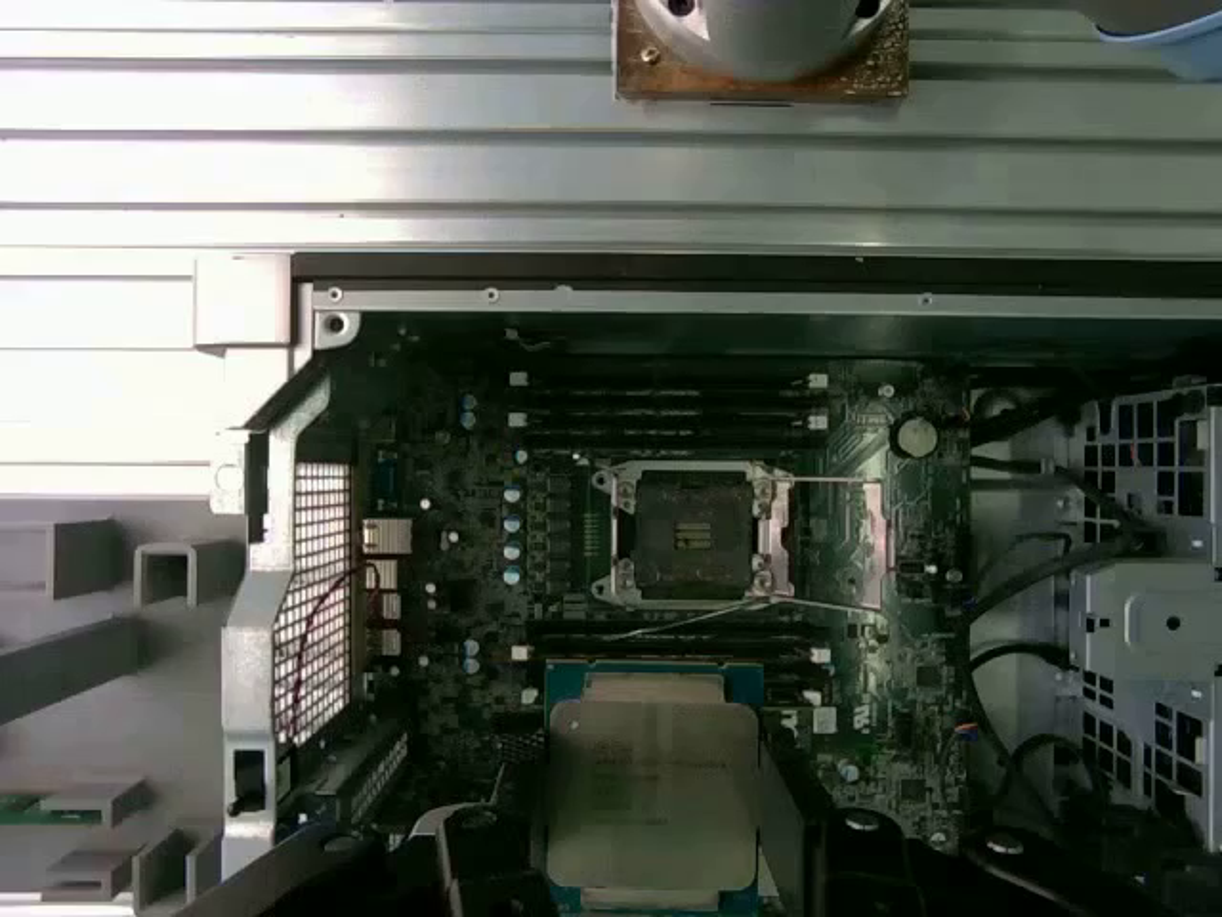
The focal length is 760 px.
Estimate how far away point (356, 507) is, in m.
0.36
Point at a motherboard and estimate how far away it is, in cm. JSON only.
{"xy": [760, 511], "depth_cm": 38.5}
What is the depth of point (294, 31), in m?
0.41
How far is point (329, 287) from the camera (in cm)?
24.4
